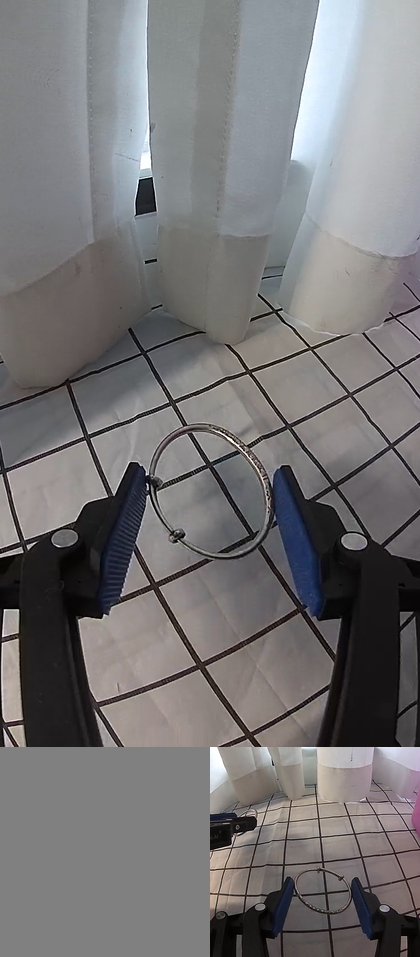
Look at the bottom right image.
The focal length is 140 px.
1. I need the actual distance from the point at x=254, y=757 to the checked cloth at x=344, y=835, not the on-screen one.
21.8 cm
2. What distance is the checked cloth at x=344, y=835 from the camera at?
18.3 cm
3. How far are the point at x=377, y=794 and the point at x=357, y=927 from each other?
23.8 cm
4. which is deeper the point at x=357, y=927 or the point at x=406, y=814
The point at x=406, y=814
5. i need the depth for the point at x=287, y=947
10.7 cm
